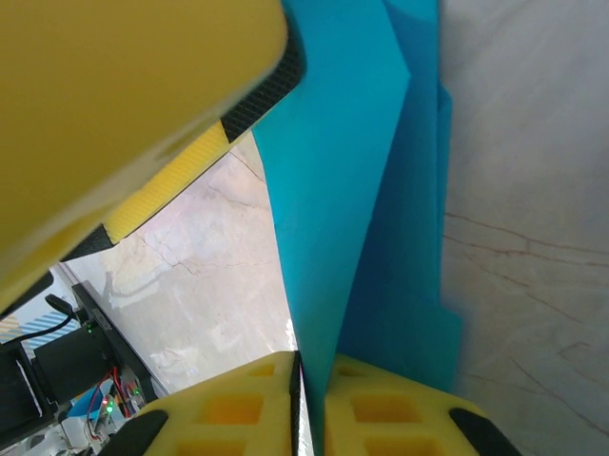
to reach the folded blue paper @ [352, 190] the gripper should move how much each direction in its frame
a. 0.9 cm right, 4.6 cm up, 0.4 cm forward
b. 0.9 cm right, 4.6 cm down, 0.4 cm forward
a
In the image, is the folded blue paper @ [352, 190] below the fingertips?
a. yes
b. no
b
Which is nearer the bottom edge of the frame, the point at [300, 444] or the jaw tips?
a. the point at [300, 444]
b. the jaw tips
a
